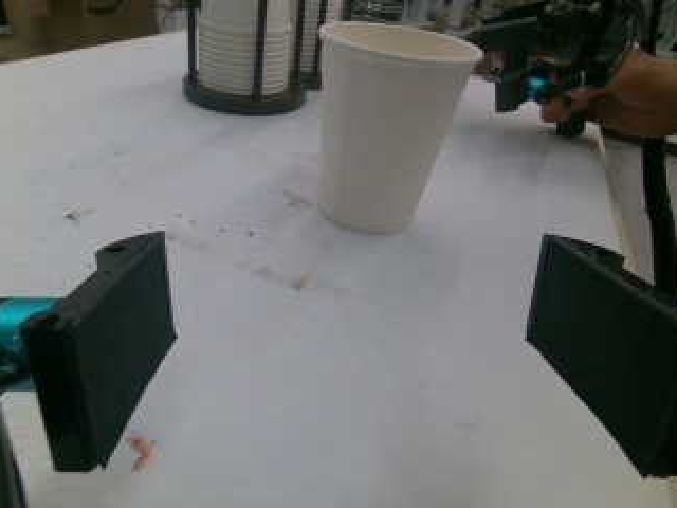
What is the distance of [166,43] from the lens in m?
0.522

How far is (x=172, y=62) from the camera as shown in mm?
461

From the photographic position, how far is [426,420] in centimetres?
15.4

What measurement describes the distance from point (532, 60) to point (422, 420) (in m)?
0.371

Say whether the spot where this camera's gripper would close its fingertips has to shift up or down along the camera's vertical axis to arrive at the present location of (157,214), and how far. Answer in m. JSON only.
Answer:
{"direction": "up", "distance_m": 0.028}

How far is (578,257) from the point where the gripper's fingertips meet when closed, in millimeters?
50

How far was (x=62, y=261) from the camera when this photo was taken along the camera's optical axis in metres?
0.189

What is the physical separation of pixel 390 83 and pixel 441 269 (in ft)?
0.296

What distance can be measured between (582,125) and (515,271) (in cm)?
26.5

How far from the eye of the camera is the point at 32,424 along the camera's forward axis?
12.9 centimetres

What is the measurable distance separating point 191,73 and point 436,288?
0.943ft

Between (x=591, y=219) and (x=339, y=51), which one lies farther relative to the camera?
(x=591, y=219)

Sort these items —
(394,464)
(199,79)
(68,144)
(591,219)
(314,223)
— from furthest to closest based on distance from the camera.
(199,79) > (591,219) > (68,144) > (314,223) > (394,464)

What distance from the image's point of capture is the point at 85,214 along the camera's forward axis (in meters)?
0.220

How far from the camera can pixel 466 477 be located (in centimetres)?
14.0

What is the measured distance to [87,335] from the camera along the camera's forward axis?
0.066 meters

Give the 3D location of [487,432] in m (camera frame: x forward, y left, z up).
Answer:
(0.154, -0.049, -0.059)

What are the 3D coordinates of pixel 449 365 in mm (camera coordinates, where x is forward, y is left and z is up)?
(177, -42, -42)

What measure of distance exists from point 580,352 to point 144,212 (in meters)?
0.206

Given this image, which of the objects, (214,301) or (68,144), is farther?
(68,144)

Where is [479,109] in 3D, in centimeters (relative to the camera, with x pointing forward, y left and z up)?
(47.0, -14.1, 14.6)

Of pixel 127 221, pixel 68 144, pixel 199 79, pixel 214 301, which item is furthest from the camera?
pixel 199 79

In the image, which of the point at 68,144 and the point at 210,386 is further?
the point at 68,144

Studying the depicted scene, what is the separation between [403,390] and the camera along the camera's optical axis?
0.163 metres

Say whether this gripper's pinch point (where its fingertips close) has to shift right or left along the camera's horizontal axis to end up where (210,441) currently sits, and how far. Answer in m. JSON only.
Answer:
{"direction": "left", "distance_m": 0.041}

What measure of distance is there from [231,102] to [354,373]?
0.266 meters

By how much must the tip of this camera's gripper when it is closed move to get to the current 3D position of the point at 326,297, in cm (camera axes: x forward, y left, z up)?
(8.4, 0.7, -1.1)
